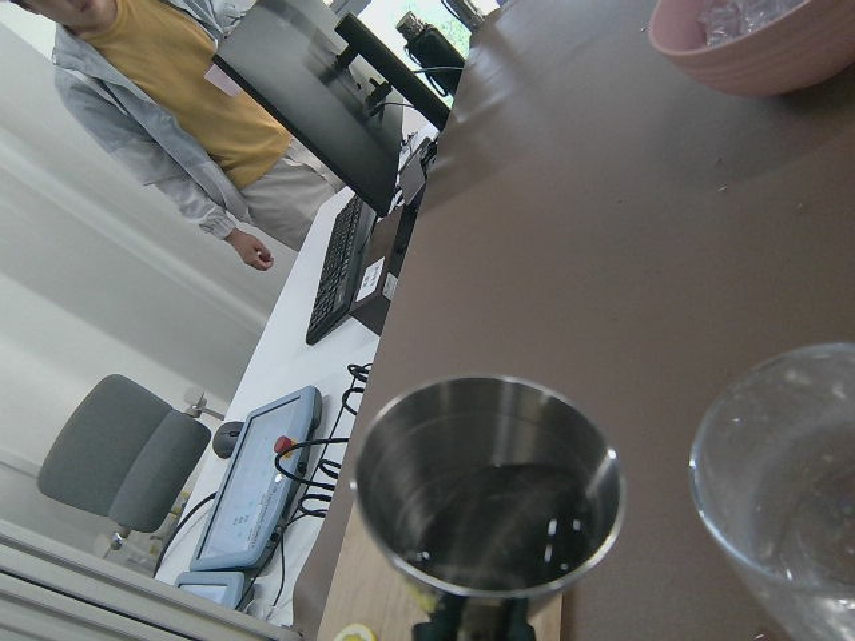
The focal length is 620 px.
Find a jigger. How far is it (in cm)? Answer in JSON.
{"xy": [488, 486], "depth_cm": 19.1}
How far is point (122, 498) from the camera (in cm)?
202.8
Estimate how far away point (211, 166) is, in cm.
163.5
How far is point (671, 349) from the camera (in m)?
0.445
